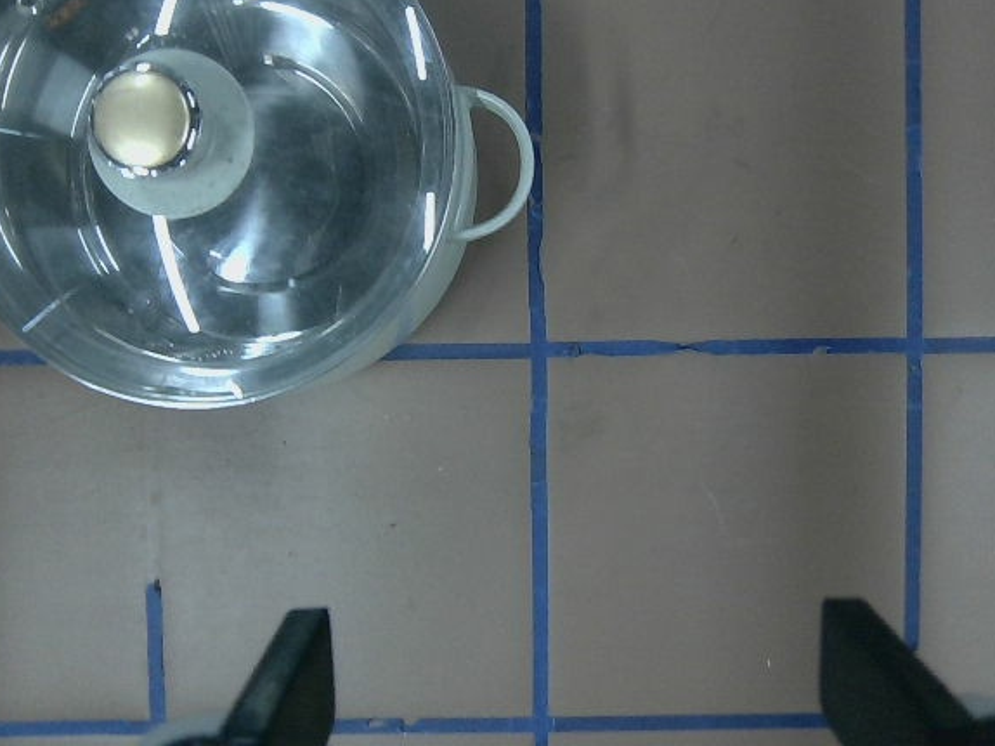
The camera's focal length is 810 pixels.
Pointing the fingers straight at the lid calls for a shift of 13.3 cm to the left and 12.6 cm up.
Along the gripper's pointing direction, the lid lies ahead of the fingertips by 17.1 cm.
